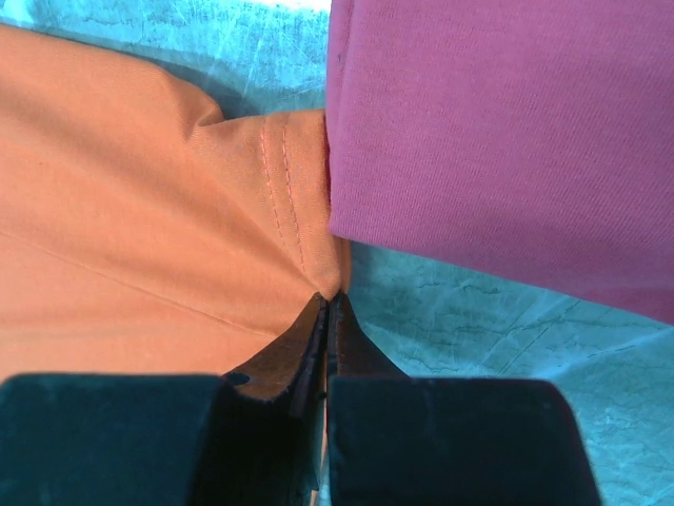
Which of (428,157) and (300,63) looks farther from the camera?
(300,63)

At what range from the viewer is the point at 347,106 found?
96 millimetres

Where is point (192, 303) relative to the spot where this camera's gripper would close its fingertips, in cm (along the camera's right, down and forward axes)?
(-5.9, 0.3, 2.4)

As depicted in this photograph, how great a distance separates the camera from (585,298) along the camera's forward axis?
106 millimetres

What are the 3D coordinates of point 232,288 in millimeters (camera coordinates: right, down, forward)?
(-45, 15, 164)

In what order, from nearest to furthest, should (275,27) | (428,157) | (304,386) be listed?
(304,386) → (428,157) → (275,27)

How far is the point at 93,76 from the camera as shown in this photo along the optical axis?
14.2cm

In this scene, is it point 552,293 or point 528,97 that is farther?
point 552,293

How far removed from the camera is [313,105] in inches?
4.92

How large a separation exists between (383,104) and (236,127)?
58 millimetres

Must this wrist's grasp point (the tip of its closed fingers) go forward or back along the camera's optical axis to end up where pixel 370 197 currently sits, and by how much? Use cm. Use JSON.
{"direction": "back", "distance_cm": 4.7}

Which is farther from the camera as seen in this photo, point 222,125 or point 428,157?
point 222,125

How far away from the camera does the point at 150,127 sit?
0.143 meters

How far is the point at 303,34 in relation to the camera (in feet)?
0.383

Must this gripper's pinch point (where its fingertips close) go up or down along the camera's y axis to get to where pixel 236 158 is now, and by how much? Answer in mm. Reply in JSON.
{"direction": "up", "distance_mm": 48}

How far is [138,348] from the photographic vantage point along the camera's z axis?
207 millimetres

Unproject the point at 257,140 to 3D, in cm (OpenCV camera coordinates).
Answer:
(-2.7, -3.4, 12.8)

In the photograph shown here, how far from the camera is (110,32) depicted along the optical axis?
0.137m

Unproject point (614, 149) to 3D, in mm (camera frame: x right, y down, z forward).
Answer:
(50, -19, 76)

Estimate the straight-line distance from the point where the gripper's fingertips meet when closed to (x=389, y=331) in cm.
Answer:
2.4

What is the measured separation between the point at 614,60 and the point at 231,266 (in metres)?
0.133

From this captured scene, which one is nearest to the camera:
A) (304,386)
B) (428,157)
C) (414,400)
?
(414,400)

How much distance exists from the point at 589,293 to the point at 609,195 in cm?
3.3

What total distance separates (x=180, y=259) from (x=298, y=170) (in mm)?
74

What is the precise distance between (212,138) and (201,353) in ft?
0.341

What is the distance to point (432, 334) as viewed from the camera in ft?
0.476

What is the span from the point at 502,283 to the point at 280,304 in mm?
80
